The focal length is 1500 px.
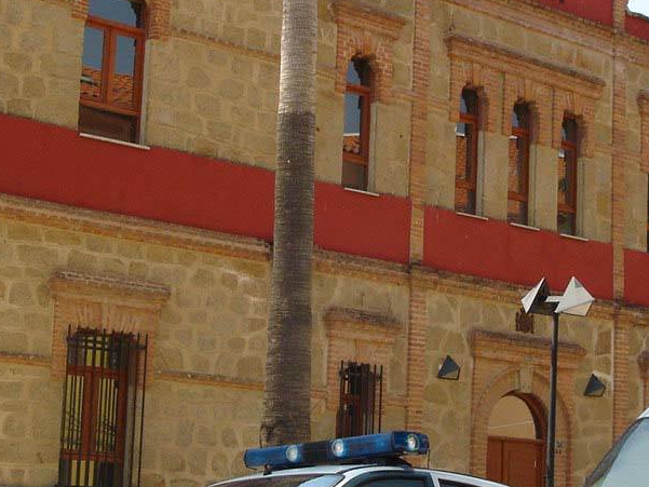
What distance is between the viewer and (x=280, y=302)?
14.2 m

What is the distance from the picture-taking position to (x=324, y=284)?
20962mm

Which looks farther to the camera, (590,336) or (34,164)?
(590,336)

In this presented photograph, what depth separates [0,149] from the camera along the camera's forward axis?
1827 cm

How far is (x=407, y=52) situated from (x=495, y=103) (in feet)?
6.31

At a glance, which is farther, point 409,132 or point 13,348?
point 409,132

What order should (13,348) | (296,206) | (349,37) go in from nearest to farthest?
(296,206), (13,348), (349,37)

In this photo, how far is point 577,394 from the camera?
24.0 metres

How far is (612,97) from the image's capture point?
1001 inches

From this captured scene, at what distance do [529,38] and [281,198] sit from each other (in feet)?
35.5

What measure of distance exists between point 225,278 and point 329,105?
312 centimetres

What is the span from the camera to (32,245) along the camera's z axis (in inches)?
722

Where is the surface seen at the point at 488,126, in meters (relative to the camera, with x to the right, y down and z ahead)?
(2.55, -1.81, 23.45)

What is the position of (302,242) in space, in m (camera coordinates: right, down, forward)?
(-0.21, -0.01, 14.33)

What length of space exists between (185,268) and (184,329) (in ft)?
2.65

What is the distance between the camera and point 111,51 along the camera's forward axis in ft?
64.3

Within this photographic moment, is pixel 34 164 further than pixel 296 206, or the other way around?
pixel 34 164

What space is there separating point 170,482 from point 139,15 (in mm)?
6131

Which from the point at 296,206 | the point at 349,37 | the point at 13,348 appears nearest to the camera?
the point at 296,206

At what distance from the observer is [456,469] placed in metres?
22.3

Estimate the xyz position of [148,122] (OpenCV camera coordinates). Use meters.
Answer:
(-2.28, -1.56, 19.54)

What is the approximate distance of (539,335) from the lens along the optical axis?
2350 cm

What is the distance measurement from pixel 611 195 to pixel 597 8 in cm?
319
